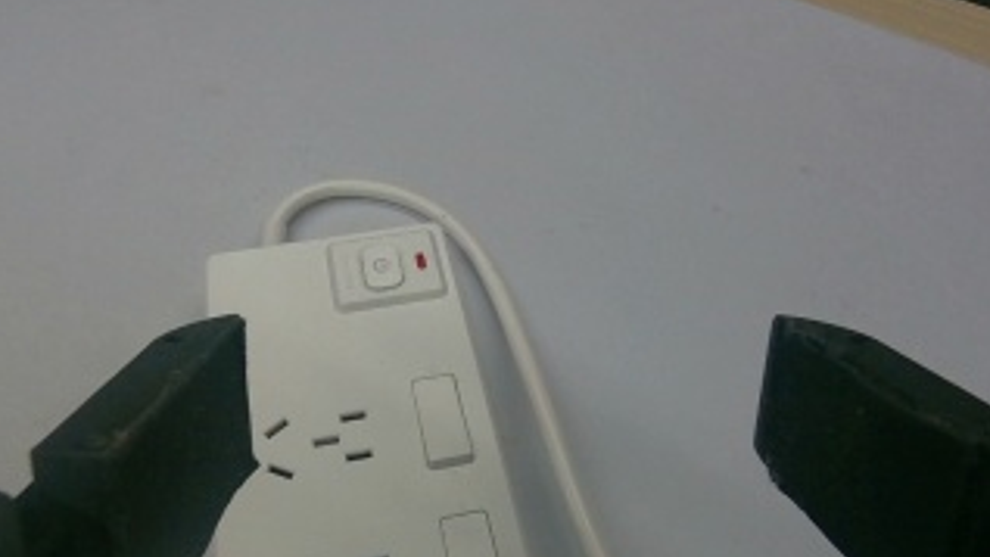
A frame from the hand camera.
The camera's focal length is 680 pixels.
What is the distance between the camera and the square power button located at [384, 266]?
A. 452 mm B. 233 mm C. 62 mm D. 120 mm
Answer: B
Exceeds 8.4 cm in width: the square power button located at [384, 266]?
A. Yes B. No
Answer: B
